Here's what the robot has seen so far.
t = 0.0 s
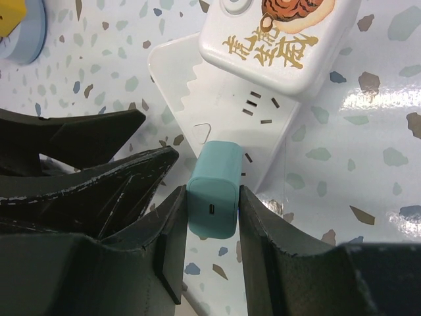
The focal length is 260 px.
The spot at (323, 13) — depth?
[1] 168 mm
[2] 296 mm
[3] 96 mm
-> 3
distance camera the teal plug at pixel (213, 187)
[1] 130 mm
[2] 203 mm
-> 1
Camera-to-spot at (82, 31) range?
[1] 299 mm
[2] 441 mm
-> 1
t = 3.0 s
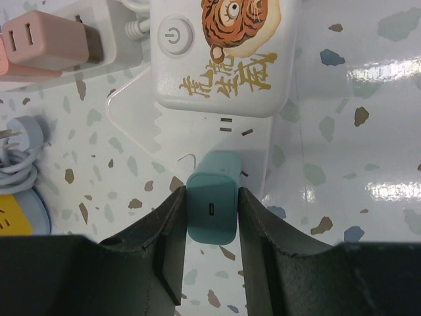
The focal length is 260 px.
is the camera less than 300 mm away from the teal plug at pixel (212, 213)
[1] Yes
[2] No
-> 1
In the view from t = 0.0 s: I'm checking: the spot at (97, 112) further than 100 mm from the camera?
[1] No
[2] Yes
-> 2
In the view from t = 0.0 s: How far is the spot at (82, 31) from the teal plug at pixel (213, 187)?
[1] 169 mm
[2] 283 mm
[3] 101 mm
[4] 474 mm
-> 2
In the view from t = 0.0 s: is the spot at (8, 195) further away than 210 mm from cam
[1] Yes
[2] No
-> 2
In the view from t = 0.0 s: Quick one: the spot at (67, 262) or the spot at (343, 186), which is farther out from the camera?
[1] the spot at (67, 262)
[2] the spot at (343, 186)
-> 2
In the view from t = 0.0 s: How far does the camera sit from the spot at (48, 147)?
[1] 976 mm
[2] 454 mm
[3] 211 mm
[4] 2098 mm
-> 3
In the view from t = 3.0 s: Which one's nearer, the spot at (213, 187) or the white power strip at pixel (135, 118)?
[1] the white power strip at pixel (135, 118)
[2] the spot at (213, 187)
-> 2
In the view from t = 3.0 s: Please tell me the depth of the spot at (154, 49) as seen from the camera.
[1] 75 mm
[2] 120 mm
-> 2
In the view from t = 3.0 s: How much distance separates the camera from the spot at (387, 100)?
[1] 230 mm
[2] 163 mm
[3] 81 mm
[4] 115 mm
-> 2
